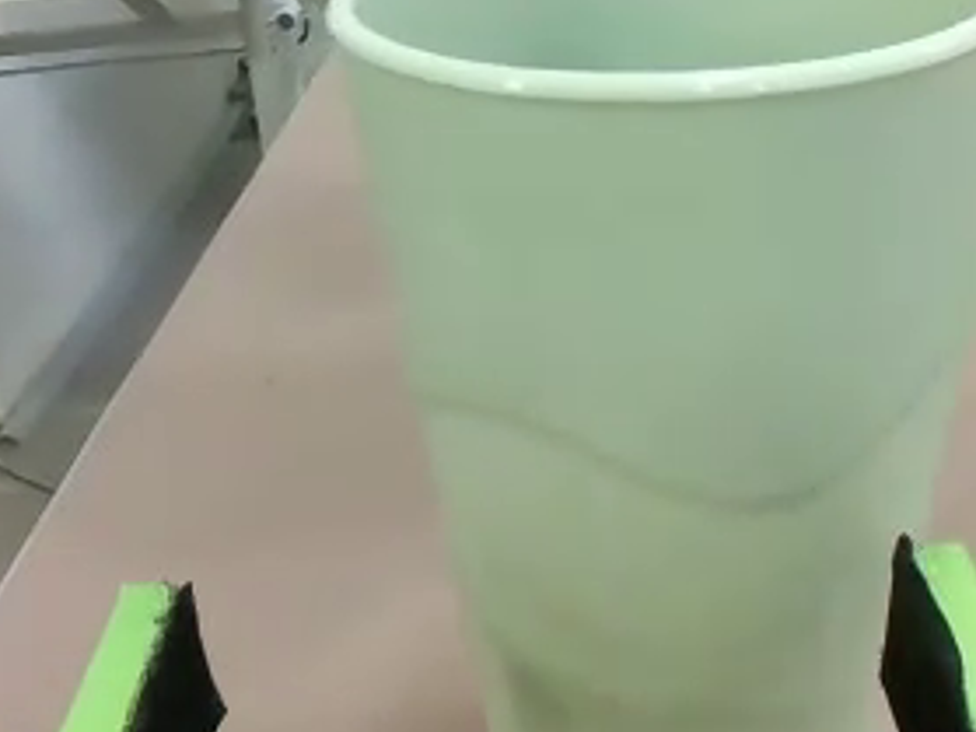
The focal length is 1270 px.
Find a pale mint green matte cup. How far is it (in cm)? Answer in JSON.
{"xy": [683, 138], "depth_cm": 11.7}
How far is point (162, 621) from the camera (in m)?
0.123
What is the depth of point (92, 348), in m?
2.264
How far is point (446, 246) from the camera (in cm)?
13.8
